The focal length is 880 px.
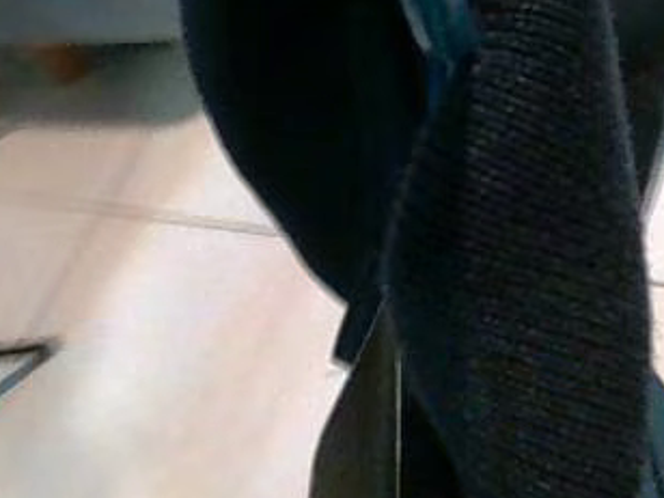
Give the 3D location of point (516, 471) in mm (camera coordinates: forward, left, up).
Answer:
(62, -13, -15)

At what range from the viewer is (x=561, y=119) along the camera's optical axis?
0.194 feet

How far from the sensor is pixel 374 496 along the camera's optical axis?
0.220ft

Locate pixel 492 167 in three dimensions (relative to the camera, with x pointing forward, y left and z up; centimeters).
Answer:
(6.0, -1.1, 0.6)

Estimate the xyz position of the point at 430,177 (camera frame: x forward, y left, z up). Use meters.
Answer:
(0.063, -0.007, 0.005)

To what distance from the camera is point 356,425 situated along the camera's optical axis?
7.2 cm

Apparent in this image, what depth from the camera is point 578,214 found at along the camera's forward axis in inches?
2.33

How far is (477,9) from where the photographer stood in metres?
0.061

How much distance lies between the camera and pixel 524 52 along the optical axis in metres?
0.059

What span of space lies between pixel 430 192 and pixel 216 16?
0.195 feet

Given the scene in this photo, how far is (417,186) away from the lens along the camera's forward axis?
64mm

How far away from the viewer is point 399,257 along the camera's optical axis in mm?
66

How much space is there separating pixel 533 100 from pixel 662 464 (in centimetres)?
3.0

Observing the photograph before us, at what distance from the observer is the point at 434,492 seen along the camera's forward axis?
0.067m
